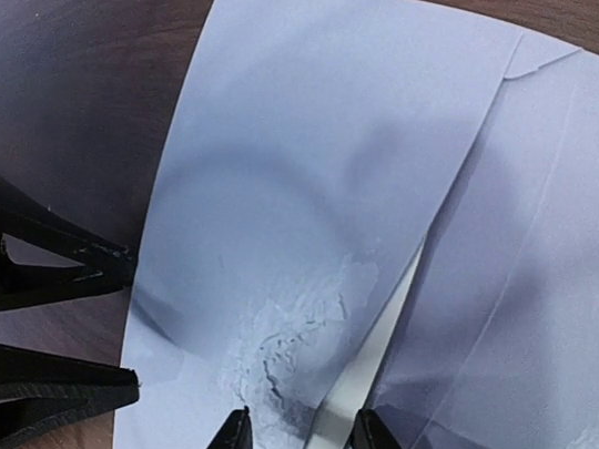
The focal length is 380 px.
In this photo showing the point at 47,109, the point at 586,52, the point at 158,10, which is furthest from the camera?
the point at 47,109

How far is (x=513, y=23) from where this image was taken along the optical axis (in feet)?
0.240

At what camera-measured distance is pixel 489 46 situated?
0.246 ft

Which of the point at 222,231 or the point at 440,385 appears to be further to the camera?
the point at 222,231

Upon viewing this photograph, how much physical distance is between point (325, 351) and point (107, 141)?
0.397 ft

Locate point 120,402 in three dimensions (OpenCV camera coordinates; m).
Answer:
(-0.053, 0.053, 0.095)

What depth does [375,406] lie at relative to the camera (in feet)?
0.295

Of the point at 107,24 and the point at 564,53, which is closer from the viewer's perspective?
the point at 564,53

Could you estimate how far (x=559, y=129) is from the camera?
0.069 metres

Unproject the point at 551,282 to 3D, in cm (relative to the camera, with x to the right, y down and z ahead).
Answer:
(5.6, 1.3, 7.0)

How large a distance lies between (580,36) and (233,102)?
0.322ft

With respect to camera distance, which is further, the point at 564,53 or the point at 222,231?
the point at 222,231

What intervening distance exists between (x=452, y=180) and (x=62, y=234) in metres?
0.119

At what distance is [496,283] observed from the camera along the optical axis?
0.076 metres

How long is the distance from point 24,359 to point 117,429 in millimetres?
101

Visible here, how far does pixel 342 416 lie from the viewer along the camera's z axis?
0.094 metres

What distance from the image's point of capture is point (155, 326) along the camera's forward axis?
12.8 centimetres

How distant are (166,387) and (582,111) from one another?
0.512ft

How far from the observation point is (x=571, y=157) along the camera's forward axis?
0.068 meters

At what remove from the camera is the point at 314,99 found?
0.096 meters

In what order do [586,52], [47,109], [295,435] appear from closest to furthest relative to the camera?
[586,52] < [295,435] < [47,109]

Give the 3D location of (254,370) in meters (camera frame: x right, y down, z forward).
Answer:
(-0.013, 0.044, 0.107)

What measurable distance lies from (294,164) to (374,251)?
0.031 metres
